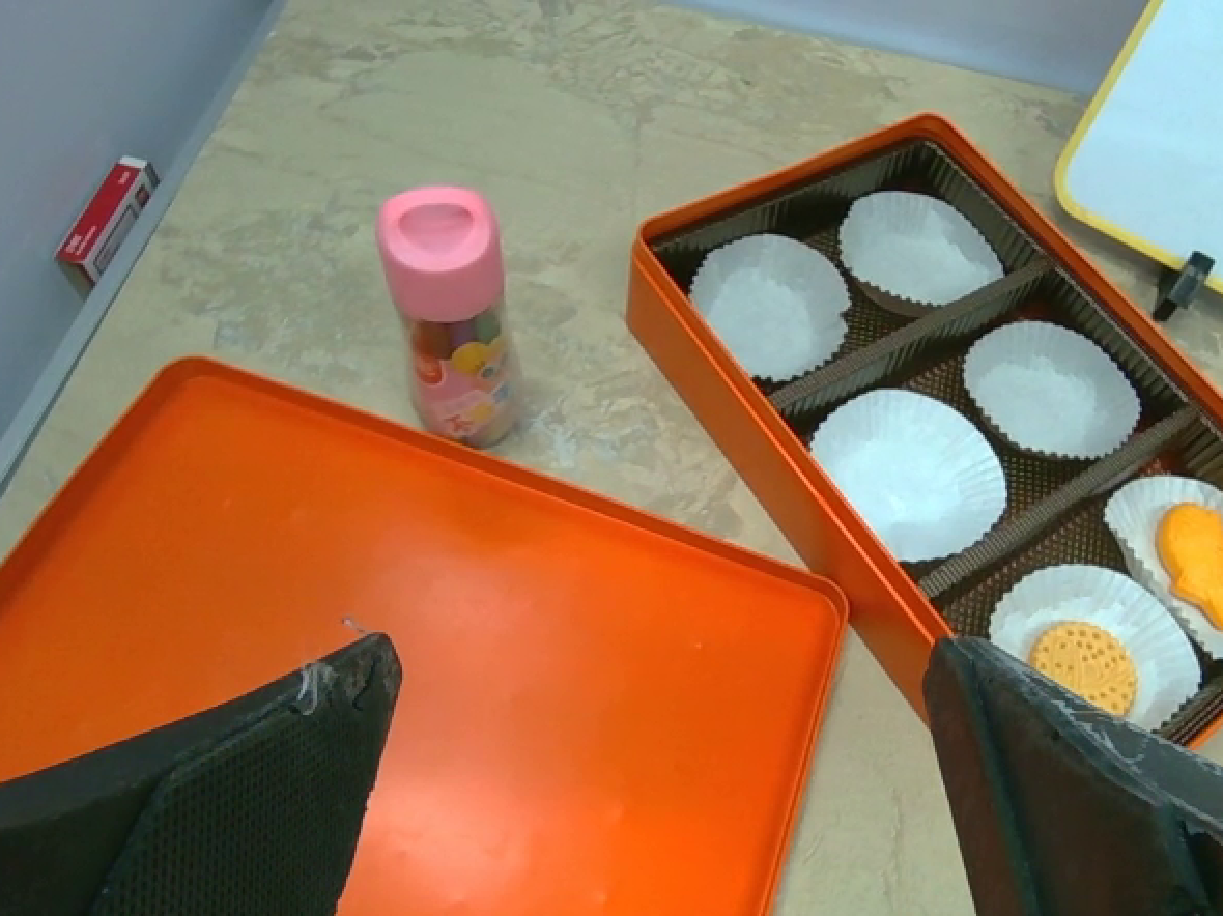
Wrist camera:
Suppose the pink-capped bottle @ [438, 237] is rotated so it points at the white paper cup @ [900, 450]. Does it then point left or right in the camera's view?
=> right
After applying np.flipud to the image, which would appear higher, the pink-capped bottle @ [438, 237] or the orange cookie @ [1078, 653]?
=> the orange cookie
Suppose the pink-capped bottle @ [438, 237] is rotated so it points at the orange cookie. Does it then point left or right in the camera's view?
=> right
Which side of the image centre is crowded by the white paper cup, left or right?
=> right
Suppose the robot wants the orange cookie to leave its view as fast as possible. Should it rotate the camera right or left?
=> left
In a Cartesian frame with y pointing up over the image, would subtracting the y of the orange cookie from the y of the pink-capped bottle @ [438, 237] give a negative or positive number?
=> positive
